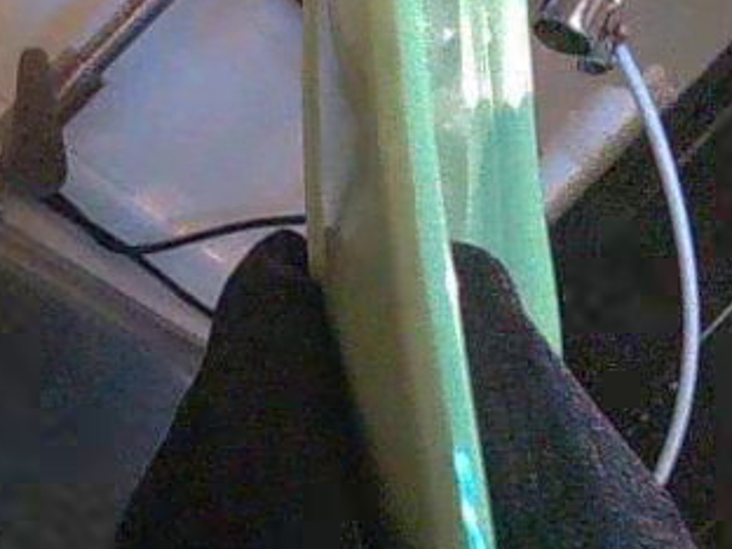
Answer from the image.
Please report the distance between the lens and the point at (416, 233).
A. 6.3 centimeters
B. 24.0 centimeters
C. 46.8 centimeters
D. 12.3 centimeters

A.

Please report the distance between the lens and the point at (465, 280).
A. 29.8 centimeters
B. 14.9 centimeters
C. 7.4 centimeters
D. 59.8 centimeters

C.

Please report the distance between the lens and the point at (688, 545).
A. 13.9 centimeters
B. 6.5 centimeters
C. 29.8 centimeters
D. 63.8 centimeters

B.

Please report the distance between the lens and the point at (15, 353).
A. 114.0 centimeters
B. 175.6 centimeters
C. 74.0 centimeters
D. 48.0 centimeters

D.

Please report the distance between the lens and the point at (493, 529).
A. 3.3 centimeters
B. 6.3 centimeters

B.

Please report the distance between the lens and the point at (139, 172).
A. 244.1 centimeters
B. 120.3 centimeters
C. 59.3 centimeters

C.

